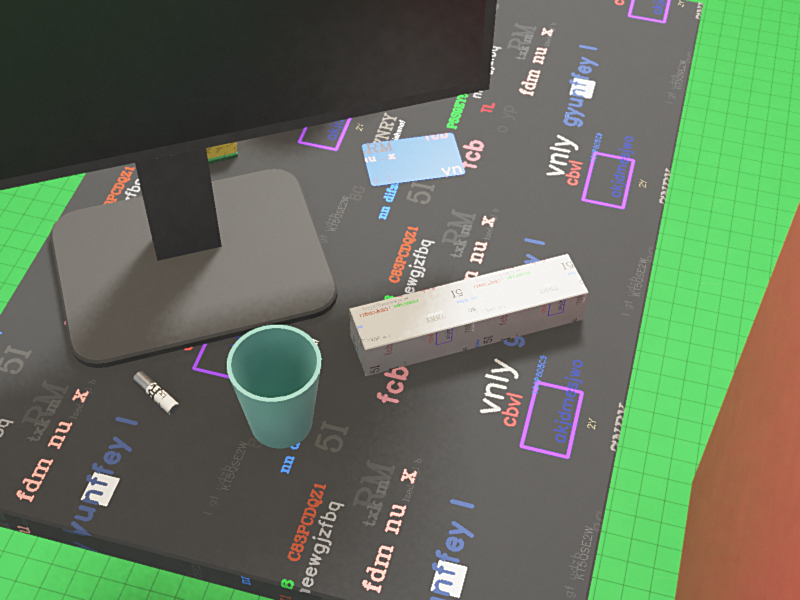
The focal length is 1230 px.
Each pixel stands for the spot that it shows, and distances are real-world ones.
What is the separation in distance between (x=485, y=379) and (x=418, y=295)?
0.085 meters

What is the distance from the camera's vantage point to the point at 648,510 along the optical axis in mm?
1936

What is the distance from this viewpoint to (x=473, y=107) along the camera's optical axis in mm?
1168

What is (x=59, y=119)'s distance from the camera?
0.877 meters

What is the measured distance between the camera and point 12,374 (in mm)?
973

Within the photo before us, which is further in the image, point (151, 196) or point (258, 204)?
point (258, 204)

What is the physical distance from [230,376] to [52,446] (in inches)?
6.39

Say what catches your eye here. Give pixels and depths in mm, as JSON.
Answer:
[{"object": "cup", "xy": [276, 375], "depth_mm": 940}, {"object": "monitor", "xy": [185, 104], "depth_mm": 901}]

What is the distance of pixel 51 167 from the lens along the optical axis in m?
0.908

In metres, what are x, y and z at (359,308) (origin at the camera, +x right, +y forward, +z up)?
(-0.032, 0.971, -0.007)

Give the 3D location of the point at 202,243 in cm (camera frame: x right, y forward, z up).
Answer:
(-16.6, 103.4, 4.7)

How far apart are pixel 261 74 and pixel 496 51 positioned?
15.05 inches

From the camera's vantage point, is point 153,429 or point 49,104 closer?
point 49,104

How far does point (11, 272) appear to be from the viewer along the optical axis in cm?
222.6

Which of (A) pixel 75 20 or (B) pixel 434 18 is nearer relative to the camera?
(A) pixel 75 20

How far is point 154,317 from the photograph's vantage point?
997 millimetres

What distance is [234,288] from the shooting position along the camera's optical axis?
101.7cm

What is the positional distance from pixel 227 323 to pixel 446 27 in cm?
29.2
